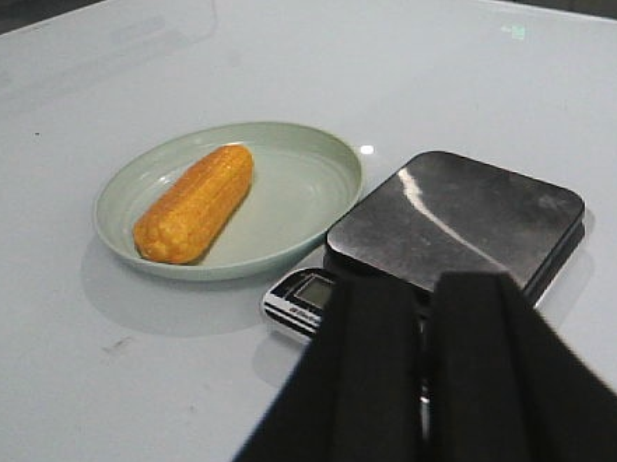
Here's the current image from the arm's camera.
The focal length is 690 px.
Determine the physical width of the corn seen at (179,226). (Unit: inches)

Best guess: 1.9 in.

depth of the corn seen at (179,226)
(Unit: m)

The corn seen at (179,226) sits about 0.460 m away.

